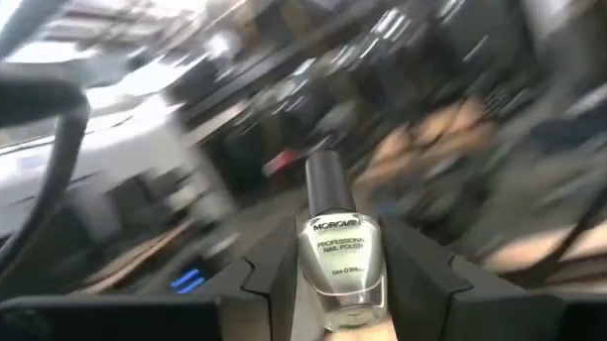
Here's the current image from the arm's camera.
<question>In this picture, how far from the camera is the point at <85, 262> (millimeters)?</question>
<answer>around 3086 millimeters</answer>
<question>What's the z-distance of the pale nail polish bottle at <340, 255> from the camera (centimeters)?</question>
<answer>around 8.6 centimeters</answer>
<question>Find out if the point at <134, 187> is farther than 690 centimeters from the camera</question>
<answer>no</answer>
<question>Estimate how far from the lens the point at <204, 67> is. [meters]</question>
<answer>around 3.475 meters</answer>
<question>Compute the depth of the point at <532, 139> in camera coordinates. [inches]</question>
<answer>around 84.0 inches</answer>
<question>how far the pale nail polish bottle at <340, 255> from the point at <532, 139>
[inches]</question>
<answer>around 101.5 inches</answer>
